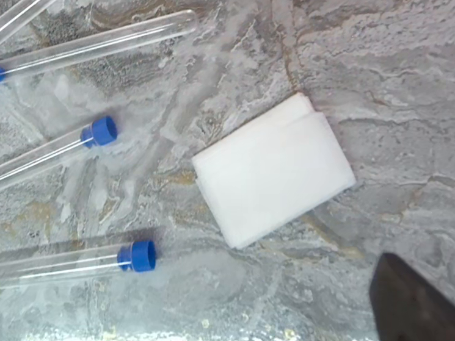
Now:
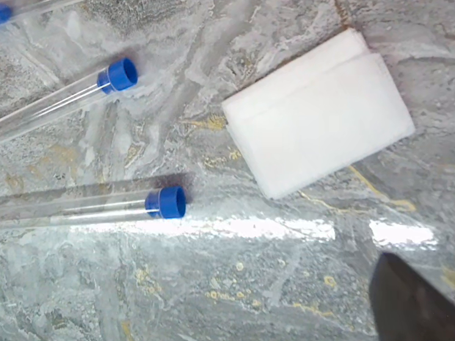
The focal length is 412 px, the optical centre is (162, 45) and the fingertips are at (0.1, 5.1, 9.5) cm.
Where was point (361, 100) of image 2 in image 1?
[310, 155]
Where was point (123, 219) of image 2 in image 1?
[94, 276]
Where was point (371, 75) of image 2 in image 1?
[318, 133]
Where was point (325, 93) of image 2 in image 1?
[280, 149]
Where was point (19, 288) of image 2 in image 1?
out of view
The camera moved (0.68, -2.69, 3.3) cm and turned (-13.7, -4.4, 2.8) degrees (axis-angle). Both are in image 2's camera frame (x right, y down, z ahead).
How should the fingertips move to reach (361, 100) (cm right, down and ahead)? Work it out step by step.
Match in image 1: (310, 155)
Lens distortion: small, but non-square pixels can throw off triangulation
Depth ~ 19.0 cm
Right of the camera = (x - centre x) * depth / focal length = (361 - 162) * 19.0 / 412 = 9.2 cm
Down from the camera = (y - centre y) * depth / focal length = (100 - 45) * 19.0 / 412 = 2.5 cm
From the fingertips = (right, down, depth) - fingertips = (9.2, 2.5, 19.0) - (0.1, 5.1, 9.5) = (9.1, -2.6, 9.5) cm
Between the fingers? no
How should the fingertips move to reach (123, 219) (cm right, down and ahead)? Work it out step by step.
Match in image 1: (94, 276)
Lens distortion: small
With the camera's turn undone = (94, 276) rotated by (13.7, 4.4, -2.8) degrees = (139, 160)
Shift in y = 160 - 219 = -59 px
Pixels from centre = 160 - 45 = 115 px
Depth = (focal length * move down - pixels from centre * move ahead) / shift = (412 * (-2.69) - 115 * 3.3) / (-59) = (-1108.28 - 379.5) / (-59) = -1487.78 / (-59) = 25.2 cm
Right of the camera ~ -2.4 cm
Down from the camera ~ 10.0 cm
From the fingertips = (right, down, depth) - fingertips = (-2.4, 10.0, 25.2) - (0.1, 5.1, 9.5) = (-2.5, 4.9, 15.7) cm
Between the fingers? no
